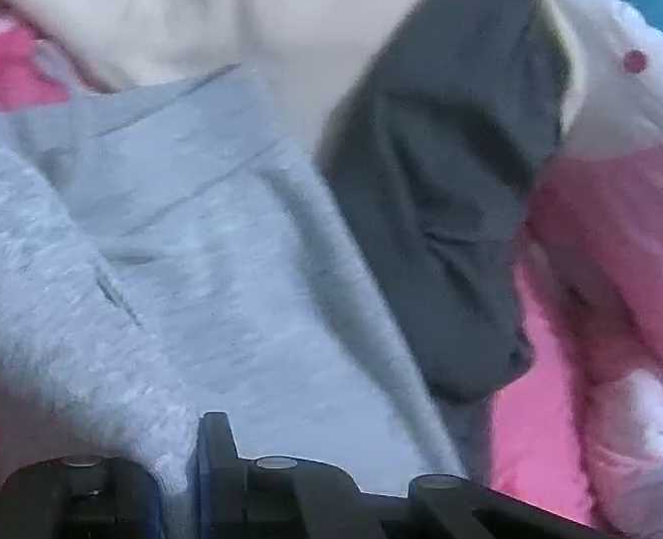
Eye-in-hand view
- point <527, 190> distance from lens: 0.47 m.
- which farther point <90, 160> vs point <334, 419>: Point <334, 419>.
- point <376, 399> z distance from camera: 0.42 m.
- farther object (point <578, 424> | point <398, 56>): Point <578, 424>.
